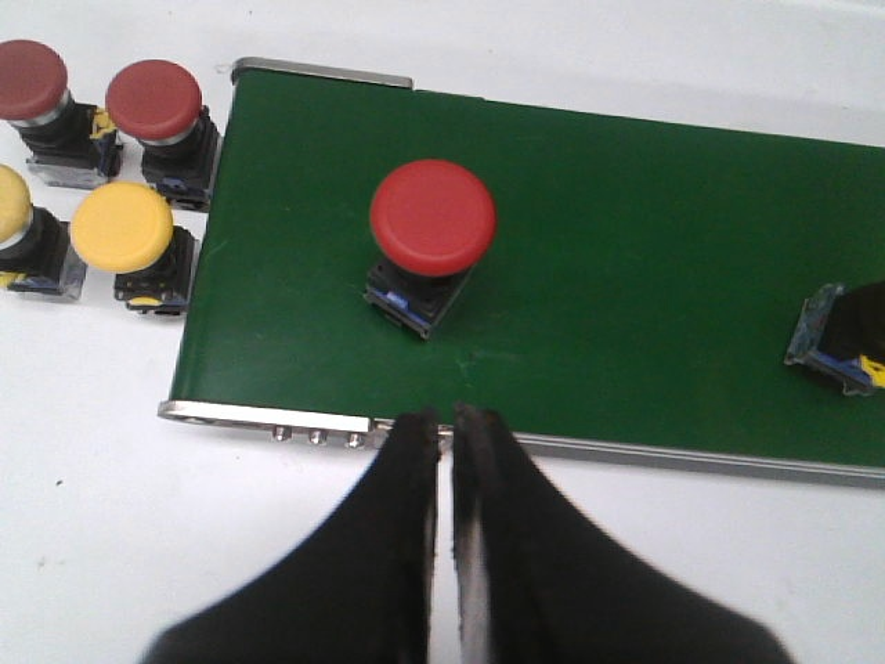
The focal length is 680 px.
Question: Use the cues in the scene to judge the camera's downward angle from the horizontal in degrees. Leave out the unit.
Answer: 74

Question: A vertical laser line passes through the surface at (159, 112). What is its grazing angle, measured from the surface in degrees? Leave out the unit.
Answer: 88

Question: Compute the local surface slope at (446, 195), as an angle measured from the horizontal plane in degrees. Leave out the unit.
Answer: 4

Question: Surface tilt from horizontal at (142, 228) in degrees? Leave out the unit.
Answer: 3

